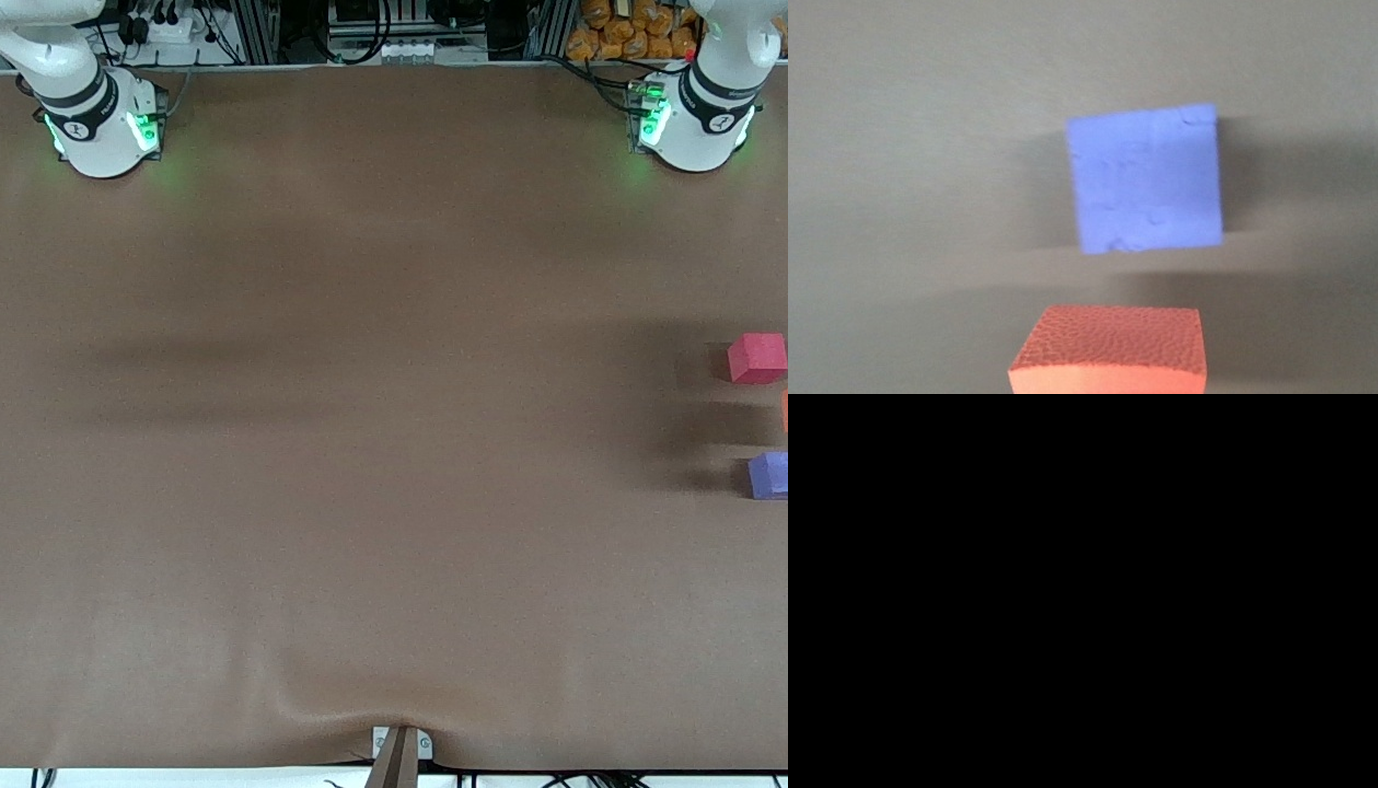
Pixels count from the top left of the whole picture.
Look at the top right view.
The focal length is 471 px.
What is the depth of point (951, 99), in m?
0.250
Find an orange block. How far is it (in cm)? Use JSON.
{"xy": [1109, 359], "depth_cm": 14.4}
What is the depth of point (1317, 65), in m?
0.238
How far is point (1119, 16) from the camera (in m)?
0.237
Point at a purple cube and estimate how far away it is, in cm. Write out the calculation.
Pixel: (1144, 180)
Edges: (1073, 185), (1217, 174)
Size in pixels = √((1217 − 1073)² + (185 − 174)²) = 144 px
Real size ≈ 6.0 cm
Depth = focal length × real size ÷ size in pixels = 471 × 6.0 ÷ 144 = 19.6 cm
